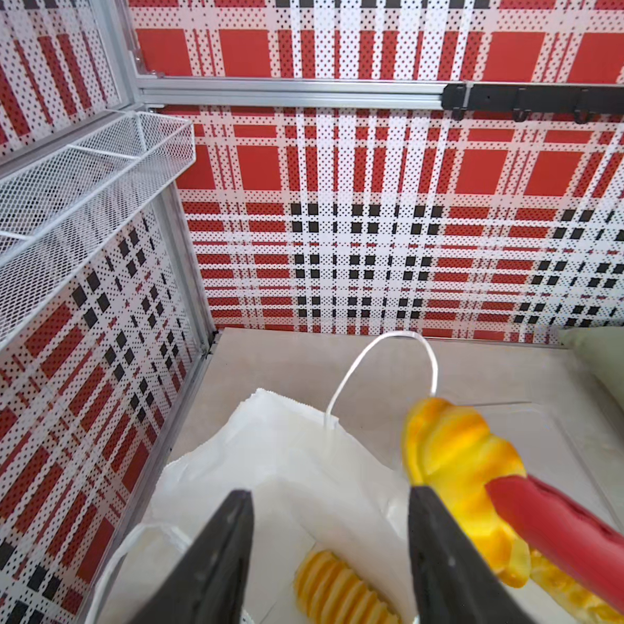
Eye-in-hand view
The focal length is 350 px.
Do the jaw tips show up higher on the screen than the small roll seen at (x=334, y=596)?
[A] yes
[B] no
A
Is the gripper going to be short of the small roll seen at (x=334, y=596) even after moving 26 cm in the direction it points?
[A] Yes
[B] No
B
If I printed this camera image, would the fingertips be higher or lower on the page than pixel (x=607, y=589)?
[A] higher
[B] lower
A
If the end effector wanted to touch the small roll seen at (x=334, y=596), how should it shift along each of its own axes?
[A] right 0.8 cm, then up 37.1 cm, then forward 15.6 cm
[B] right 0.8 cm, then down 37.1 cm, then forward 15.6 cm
B
